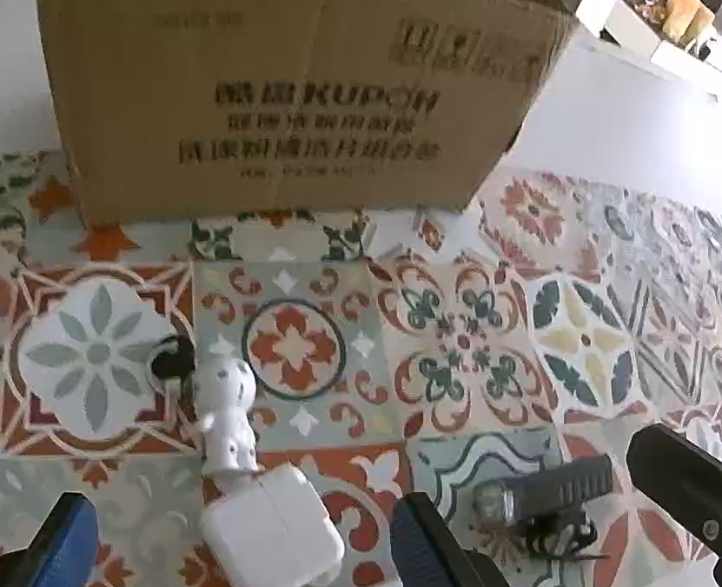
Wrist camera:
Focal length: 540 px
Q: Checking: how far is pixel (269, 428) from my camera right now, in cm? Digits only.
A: 22.7
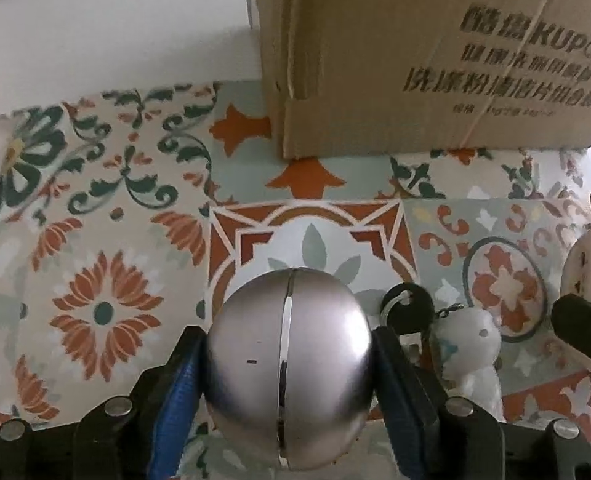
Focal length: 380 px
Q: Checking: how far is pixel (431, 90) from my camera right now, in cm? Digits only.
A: 14.8
